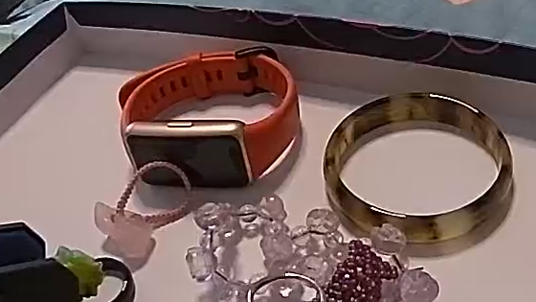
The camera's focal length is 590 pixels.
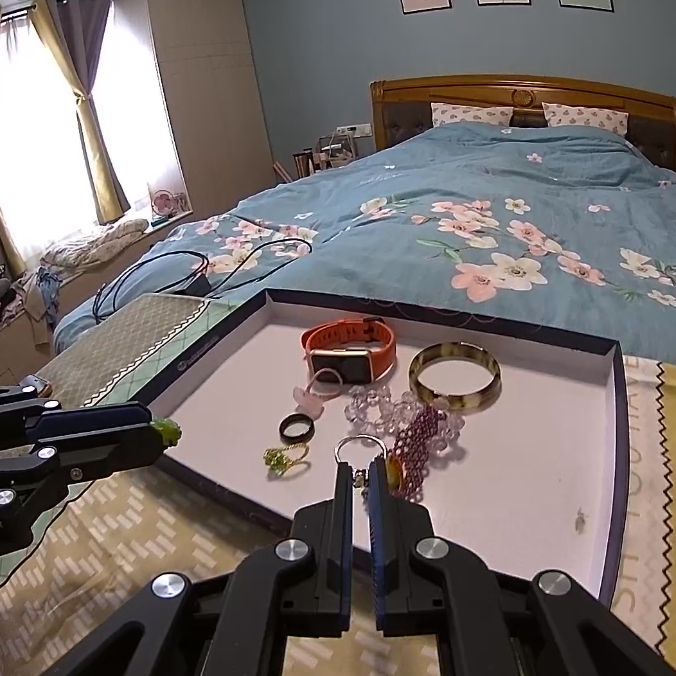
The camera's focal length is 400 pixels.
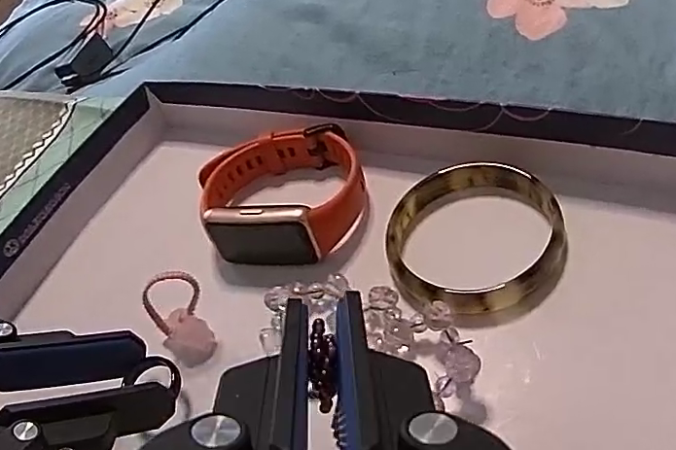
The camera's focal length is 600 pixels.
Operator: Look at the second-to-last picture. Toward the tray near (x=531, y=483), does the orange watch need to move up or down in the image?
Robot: down
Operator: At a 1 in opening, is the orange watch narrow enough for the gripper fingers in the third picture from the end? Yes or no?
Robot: no
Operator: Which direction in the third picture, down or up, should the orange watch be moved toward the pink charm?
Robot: down
